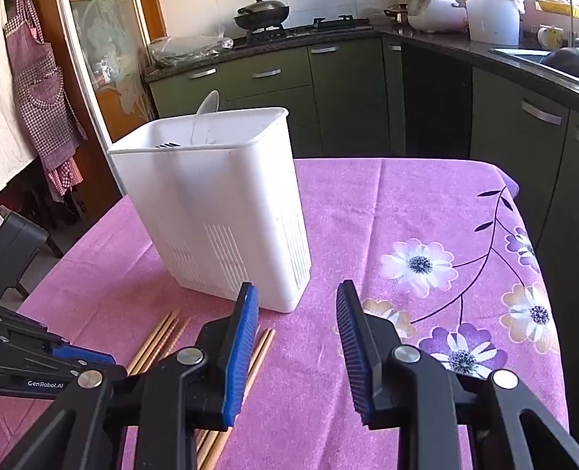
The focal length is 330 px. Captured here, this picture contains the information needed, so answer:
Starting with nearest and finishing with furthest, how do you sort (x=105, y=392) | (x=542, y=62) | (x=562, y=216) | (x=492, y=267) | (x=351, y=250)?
(x=105, y=392), (x=492, y=267), (x=351, y=250), (x=562, y=216), (x=542, y=62)

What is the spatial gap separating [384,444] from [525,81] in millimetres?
763

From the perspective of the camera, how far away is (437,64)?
3.193ft

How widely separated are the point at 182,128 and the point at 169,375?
234 mm

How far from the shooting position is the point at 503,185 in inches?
14.19

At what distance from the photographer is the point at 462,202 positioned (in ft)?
1.149

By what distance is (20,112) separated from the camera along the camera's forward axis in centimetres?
94.8

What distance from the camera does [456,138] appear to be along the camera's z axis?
3.312 ft

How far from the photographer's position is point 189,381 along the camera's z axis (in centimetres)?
7.4

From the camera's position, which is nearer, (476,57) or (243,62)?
(476,57)

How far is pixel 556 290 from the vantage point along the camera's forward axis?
583 millimetres

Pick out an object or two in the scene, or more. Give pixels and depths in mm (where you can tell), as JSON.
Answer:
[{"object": "holder", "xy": [216, 203], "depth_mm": 216}, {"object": "chopsticks", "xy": [159, 341], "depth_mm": 275}, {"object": "spoon", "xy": [208, 106]}]

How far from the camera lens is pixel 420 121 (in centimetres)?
130.2

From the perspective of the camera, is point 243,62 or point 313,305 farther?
point 243,62

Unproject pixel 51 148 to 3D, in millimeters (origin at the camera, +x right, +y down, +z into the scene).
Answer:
(-983, -338, 1076)

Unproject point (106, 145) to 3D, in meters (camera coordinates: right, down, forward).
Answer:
(-0.746, -0.352, 1.167)

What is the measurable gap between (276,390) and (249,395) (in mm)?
20

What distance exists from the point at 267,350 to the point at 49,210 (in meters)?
2.489
